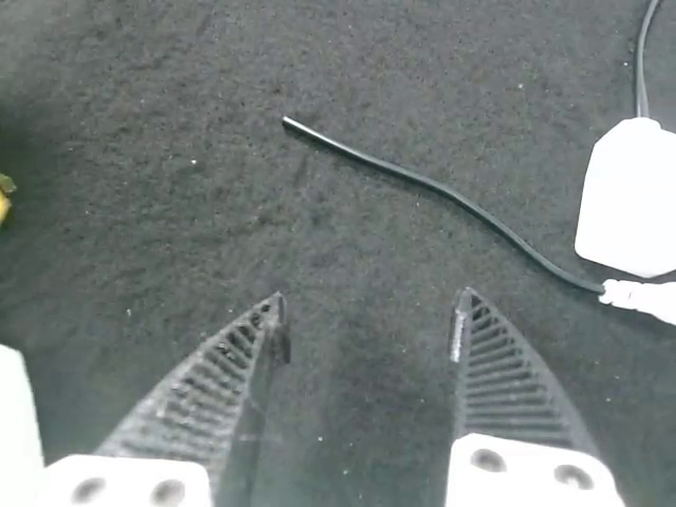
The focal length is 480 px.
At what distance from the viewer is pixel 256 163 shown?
0.17 meters

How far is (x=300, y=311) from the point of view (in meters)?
0.16

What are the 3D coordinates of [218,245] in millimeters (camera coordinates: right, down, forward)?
(-39, 0, 164)

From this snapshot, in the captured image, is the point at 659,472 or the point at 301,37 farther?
the point at 301,37

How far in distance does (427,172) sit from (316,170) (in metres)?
0.04

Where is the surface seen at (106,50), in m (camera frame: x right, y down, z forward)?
(-0.089, -0.077, 0.190)

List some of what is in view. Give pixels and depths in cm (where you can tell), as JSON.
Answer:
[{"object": "socket block", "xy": [628, 194], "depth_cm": 15.6}, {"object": "thin cable", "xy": [444, 194]}]

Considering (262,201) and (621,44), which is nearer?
(262,201)

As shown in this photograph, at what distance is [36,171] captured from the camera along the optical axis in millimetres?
172

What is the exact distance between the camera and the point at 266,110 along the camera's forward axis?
0.598 ft

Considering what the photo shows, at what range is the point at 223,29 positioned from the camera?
19.5 cm

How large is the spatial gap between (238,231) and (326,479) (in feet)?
0.27

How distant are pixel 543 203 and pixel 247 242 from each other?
0.10 m

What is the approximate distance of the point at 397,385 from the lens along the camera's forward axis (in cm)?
15.0

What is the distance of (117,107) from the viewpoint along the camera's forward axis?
0.18 m

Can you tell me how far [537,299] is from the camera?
160 mm

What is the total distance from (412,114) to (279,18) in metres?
0.07
